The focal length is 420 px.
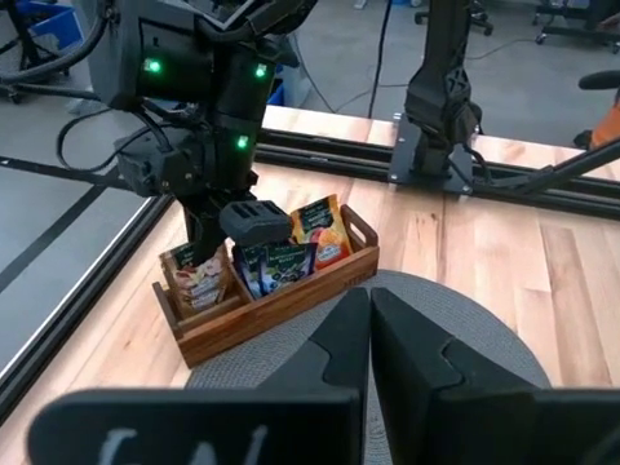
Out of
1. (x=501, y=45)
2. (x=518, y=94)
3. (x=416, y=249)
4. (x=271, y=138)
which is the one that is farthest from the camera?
(x=501, y=45)

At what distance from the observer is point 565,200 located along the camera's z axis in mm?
598

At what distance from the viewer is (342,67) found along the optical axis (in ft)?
9.543

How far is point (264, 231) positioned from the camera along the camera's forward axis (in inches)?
12.97

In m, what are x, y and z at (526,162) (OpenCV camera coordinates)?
(0.368, -0.120, 0.690)

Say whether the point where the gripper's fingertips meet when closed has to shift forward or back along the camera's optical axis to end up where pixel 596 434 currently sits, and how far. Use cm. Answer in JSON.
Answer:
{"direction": "back", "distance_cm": 7.4}

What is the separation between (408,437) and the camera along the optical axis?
7.2cm

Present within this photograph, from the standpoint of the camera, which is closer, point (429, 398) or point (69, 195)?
point (429, 398)

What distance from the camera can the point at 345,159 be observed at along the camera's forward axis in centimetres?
68.1

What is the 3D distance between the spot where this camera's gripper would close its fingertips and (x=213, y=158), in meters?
0.261

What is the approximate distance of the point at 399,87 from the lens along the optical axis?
2.653m

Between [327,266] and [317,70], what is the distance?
2663 millimetres

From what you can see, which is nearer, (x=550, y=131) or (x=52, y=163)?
(x=52, y=163)

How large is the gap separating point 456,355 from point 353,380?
0.063 ft

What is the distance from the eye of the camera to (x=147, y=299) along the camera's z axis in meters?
0.500

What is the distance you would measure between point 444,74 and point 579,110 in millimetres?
2622

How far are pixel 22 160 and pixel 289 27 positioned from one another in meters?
2.344

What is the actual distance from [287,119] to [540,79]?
283.0 cm

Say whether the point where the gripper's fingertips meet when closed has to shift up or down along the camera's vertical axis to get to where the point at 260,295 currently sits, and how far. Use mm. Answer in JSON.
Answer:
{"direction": "down", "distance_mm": 47}

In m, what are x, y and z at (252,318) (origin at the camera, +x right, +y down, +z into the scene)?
(-0.059, 0.090, 0.438)

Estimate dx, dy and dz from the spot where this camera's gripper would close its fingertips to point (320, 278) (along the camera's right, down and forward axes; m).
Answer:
(-0.003, 0.031, 0.355)

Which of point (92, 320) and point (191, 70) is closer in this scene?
point (191, 70)

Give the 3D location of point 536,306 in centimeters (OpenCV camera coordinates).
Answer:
(27.1, 8.9, 48.3)

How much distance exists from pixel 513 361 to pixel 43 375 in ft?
1.595

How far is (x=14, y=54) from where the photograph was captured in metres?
2.490

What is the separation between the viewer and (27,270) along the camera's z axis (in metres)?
1.641

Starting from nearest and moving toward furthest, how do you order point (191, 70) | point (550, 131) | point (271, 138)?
point (191, 70) < point (271, 138) < point (550, 131)
